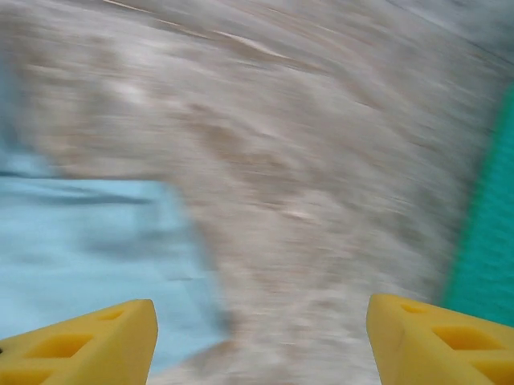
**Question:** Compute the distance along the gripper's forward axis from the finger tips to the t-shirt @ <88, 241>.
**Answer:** 4.3 in

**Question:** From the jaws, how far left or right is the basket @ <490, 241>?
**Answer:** 7.3 in to the right

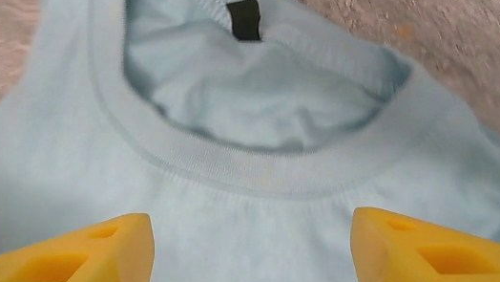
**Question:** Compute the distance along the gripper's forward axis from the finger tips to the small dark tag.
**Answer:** 3.6 in

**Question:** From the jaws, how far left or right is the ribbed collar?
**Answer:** 0.4 in to the left

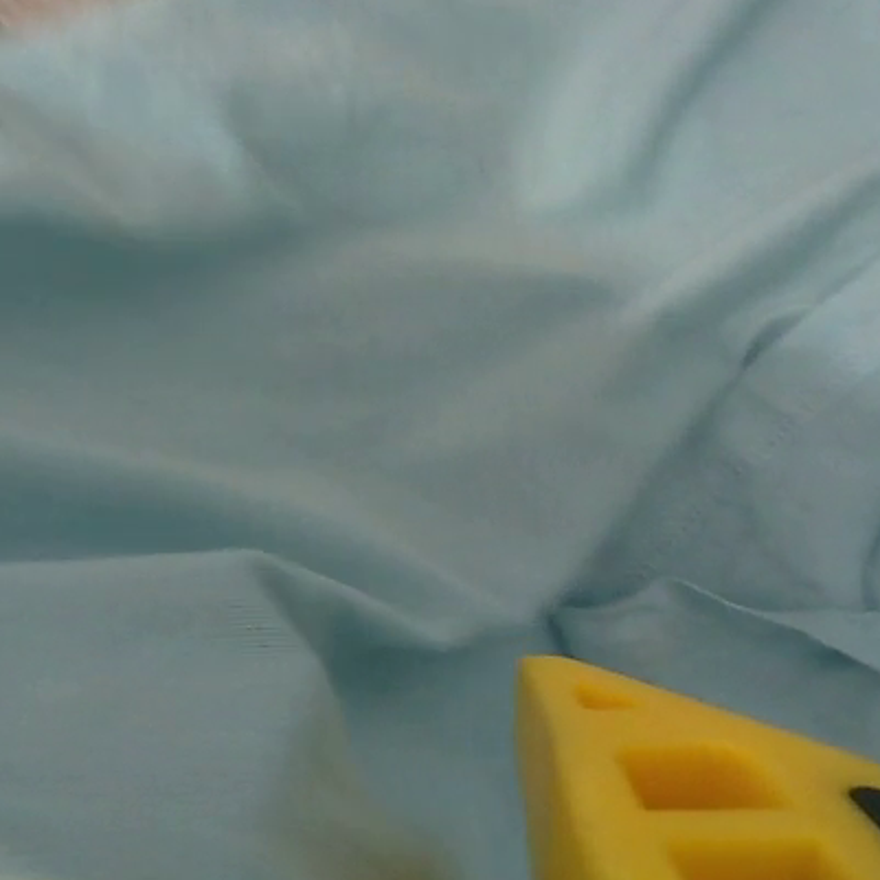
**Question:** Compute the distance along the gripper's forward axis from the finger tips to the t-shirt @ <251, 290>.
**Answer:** 6.4 in

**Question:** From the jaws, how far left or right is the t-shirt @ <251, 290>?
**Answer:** 1.8 in to the left

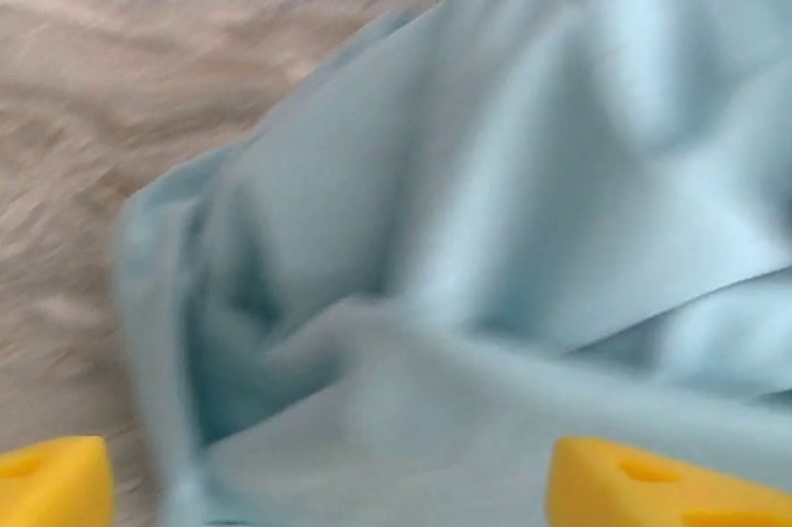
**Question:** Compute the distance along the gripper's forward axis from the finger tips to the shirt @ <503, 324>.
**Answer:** 2.7 in

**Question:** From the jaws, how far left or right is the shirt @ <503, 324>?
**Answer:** 1.7 in to the right

